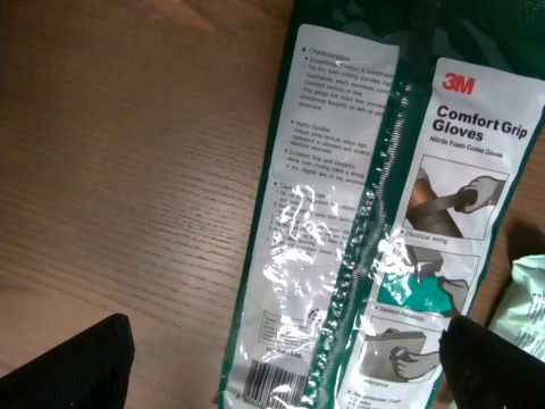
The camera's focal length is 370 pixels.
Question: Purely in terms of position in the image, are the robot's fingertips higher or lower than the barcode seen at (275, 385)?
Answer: The robot's fingertips are higher in the image.

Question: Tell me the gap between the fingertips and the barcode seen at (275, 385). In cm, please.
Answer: Around 15.5 centimeters to the barcode seen at (275, 385).

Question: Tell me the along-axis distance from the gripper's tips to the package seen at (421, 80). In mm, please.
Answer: 115 millimeters in the pointing direction.

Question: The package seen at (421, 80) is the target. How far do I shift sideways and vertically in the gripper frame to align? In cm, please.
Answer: Go 6.7 centimeters to the right and 4.8 centimeters up.

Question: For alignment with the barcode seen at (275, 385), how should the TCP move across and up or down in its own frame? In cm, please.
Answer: The in-plane displacement from the gripper axis to the barcode seen at (275, 385) amounts to 0.5 centimeters to the left and 12.9 centimeters down.

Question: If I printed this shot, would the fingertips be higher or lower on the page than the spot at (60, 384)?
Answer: In the shot, the fingertips appear higher than the spot at (60, 384).

